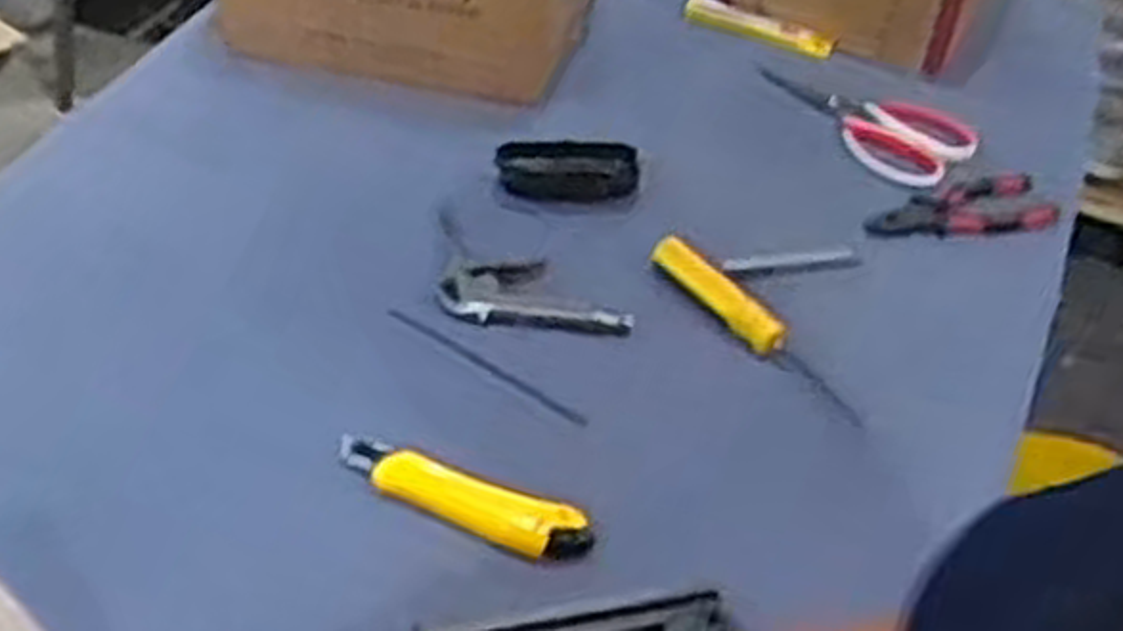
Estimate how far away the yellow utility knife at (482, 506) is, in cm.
94.0
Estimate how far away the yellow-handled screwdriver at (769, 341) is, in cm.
104.7
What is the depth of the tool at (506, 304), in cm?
107.1
